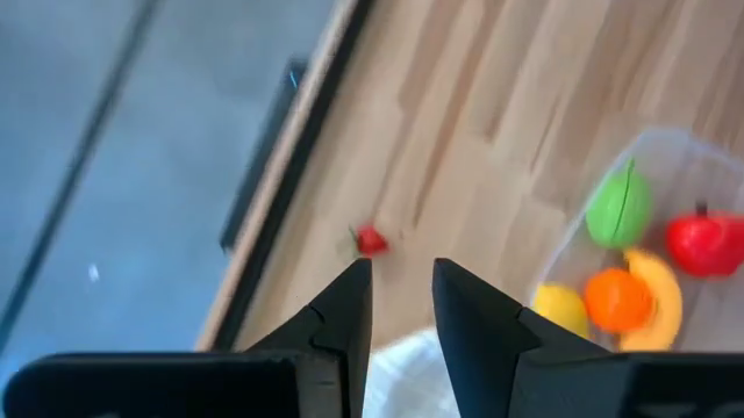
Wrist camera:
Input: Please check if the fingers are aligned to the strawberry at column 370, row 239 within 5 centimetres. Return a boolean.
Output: False
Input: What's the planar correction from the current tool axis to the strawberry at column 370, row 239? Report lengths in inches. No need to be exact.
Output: 1 to the left / 4 down
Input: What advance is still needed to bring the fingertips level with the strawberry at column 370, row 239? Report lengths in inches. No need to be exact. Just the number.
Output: 11
